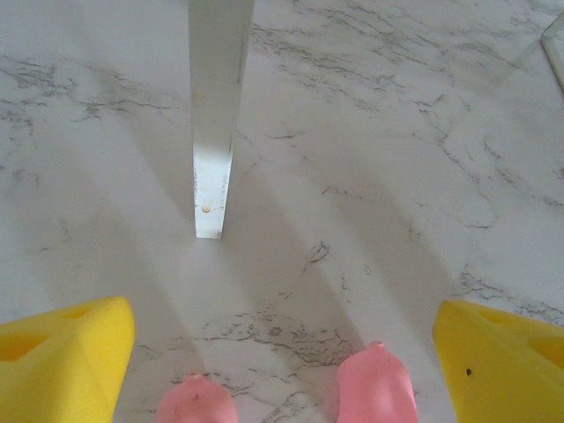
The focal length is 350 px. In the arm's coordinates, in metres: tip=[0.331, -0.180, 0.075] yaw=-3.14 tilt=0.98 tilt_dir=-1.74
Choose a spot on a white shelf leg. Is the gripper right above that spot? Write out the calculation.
White shelf leg: pixel (220, 22)
Spot straight below the gripper: (248, 338)
Gap right in the image: about -0.025 m
Gap up in the image: about 0.046 m
Image right, in the arm's axes = (cos(yaw), sin(yaw)) = (cos(-3.14), sin(-3.14)) = (-1.000, -0.002)
Image up, in the arm's axes = (-sin(yaw), cos(yaw)) = (0.002, -1.000)
Move = gap right * image right + gap up * image up = -0.025 * (-1.000, -0.002) + 0.046 * (0.002, -1.000) = (0.025, -0.046) m
Target = tip + move = (0.331, -0.180) + (0.025, -0.046) = (0.356, -0.226) m
Distance to move = sqrt(0.025^2 + (-0.046)^2) = 0.052 m
Lined up (within 0.02 m)? 0.052 >= 0.02, so no
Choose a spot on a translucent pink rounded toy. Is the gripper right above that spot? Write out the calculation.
Translucent pink rounded toy: pixel (374, 383)
Spot straight below the gripper: (248, 338)
Gap right in the image: about 0.047 m
Gap up in the image: about -0.018 m
Image right, in the arm's axes = (cos(yaw), sin(yaw)) = (cos(-3.14), sin(-3.14)) = (-1.000, -0.002)
Image up, in the arm's axes = (-sin(yaw), cos(yaw)) = (0.002, -1.000)
Move = gap right * image right + gap up * image up = 0.047 * (-1.000, -0.002) + (-0.018) * (0.002, -1.000) = (-0.047, 0.018) m
Target = tip + move = (0.331, -0.180) + (-0.047, 0.018) = (0.284, -0.162) m
Distance to move = sqrt((-0.047)^2 + 0.018^2) = 0.050 m
Lined up (within 0.02 m)? 0.050 >= 0.02, so no
